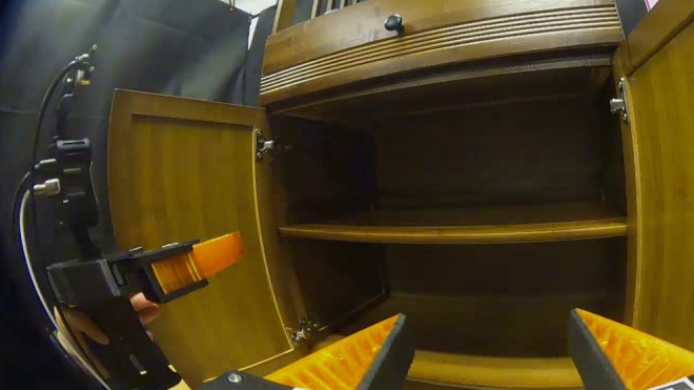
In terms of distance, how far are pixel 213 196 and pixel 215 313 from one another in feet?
0.721

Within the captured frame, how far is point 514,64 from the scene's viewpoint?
13.76 inches

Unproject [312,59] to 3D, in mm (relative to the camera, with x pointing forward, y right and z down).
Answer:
(529, -73, -250)

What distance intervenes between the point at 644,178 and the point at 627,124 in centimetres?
7.6

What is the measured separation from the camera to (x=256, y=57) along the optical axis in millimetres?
1314

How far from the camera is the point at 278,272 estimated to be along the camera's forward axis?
0.631m

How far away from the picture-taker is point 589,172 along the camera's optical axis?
616mm

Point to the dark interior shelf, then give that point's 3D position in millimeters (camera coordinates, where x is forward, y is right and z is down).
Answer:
(452, 229), at (460, 148, 58)

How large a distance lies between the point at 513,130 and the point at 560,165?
148mm

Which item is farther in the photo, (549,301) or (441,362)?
(549,301)

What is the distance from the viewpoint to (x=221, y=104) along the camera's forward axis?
0.546 meters

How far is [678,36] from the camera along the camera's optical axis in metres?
0.120

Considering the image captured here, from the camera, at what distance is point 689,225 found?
14.9 centimetres

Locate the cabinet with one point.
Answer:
(474, 195)

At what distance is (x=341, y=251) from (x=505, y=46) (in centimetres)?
60.6

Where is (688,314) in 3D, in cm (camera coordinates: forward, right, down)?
(14.2, 23.9, 12.1)

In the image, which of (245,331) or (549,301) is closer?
(245,331)

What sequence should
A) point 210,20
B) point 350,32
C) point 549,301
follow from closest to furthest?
1. point 350,32
2. point 549,301
3. point 210,20

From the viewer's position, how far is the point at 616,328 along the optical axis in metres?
0.092
